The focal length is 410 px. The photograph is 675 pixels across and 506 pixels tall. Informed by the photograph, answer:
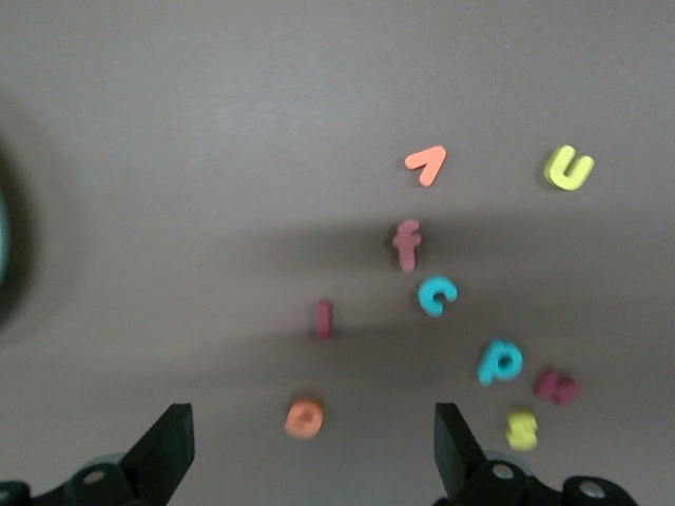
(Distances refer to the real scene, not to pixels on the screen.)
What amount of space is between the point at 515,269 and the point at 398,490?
0.625 ft

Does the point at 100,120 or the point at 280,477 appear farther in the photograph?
the point at 280,477

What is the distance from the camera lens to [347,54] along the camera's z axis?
24.9 centimetres

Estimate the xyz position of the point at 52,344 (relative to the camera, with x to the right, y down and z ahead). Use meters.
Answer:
(-0.206, 0.062, 0.288)

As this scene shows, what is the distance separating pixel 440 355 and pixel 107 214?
0.247 metres

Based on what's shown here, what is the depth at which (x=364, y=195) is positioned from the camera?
0.875 ft

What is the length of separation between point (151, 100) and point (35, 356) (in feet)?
0.657

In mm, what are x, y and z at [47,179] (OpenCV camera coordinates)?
(-191, -51, 264)

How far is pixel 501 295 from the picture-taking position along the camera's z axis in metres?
0.280

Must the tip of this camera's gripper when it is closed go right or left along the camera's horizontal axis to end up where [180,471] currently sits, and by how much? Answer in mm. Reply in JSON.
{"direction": "left", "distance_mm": 44}

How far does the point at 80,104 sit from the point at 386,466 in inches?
12.89

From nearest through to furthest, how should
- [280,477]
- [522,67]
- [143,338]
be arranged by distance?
[522,67]
[143,338]
[280,477]

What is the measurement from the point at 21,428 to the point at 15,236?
14.6 cm

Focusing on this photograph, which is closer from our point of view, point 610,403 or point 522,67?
point 522,67

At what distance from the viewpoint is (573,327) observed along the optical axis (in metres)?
0.285

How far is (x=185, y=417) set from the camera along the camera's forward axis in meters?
0.142

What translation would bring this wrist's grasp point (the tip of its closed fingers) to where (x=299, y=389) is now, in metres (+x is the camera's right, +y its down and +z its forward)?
(-0.020, 0.033, 0.131)

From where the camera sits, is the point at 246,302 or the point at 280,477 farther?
the point at 280,477

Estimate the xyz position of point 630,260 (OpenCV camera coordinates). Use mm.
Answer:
(196, 2, 275)

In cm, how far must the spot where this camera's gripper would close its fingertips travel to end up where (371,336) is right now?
12.7

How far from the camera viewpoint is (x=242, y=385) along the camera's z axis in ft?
0.967

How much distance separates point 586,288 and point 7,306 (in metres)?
0.401

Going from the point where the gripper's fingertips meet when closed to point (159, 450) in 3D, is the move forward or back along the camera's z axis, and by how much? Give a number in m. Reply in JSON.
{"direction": "back", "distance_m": 0.042}

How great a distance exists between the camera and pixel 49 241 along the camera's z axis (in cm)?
27.3

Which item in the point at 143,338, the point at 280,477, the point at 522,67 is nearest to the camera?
the point at 522,67

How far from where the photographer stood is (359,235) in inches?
10.71

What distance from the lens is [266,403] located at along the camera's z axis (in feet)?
0.977
